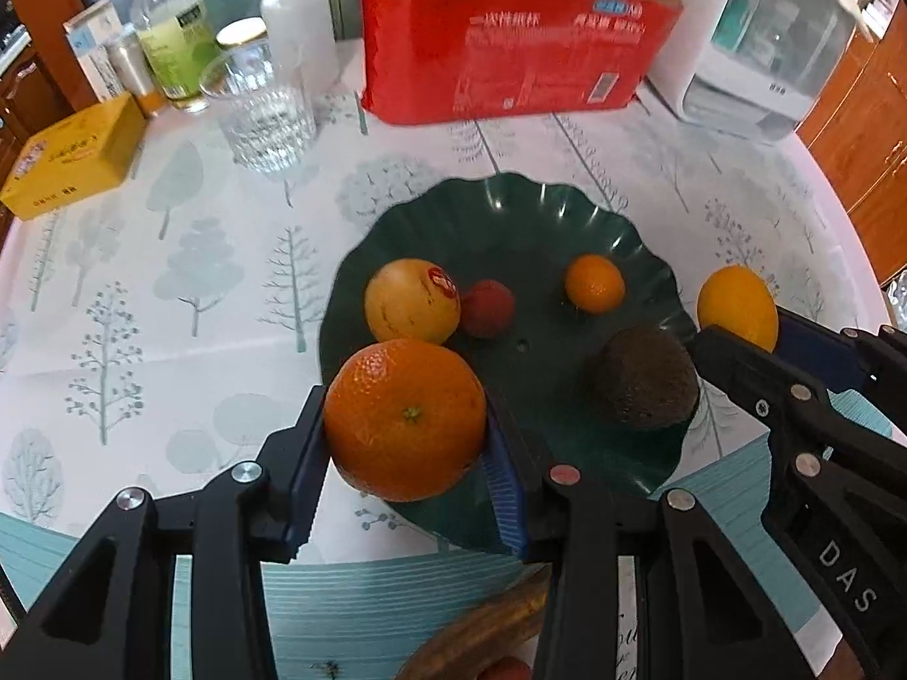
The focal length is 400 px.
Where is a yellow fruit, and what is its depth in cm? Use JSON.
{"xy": [410, 297], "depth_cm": 19.9}
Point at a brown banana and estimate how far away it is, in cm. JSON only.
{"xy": [508, 618], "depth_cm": 14.8}
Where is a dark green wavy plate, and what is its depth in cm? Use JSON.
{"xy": [512, 230], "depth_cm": 26.5}
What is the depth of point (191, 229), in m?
0.288
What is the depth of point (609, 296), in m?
0.222
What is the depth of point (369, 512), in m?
0.204
